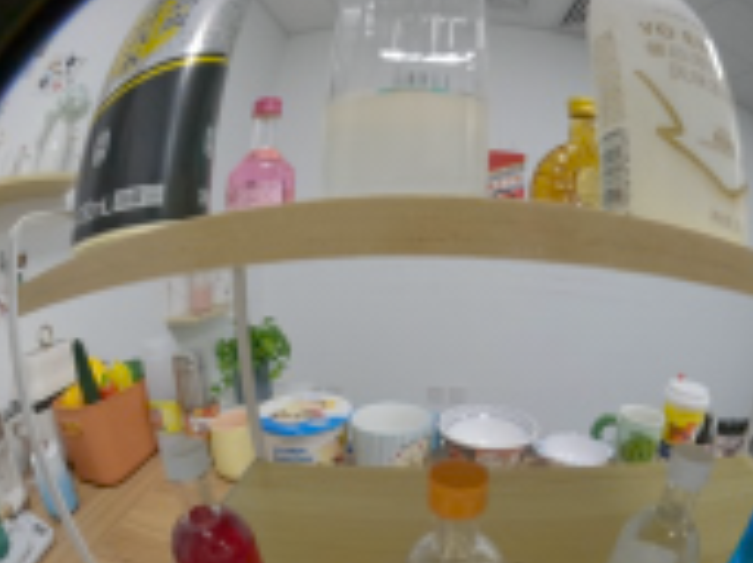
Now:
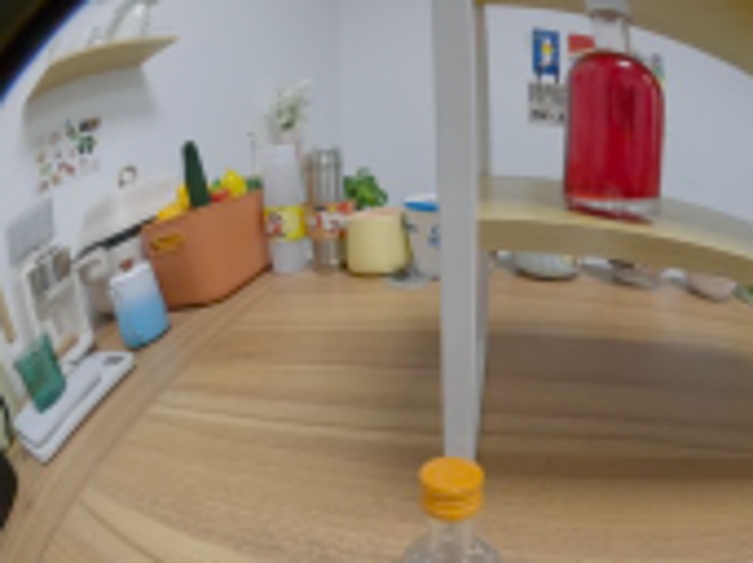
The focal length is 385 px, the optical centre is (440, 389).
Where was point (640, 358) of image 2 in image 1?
out of view
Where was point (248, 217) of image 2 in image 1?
[135, 407]
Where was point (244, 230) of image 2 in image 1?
[131, 422]
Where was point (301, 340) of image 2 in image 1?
[164, 554]
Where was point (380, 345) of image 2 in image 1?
out of view
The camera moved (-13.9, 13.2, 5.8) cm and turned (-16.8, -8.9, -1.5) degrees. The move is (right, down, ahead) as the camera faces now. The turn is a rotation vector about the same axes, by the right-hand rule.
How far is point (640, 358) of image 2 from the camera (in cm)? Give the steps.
Same point in image 1: out of view, so can't triangulate
Estimated depth: about 34.4 cm
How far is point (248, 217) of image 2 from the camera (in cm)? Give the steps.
Same point in image 1: (135, 407)
Lens distortion: too large to triangulate
Estimated depth: about 49.8 cm
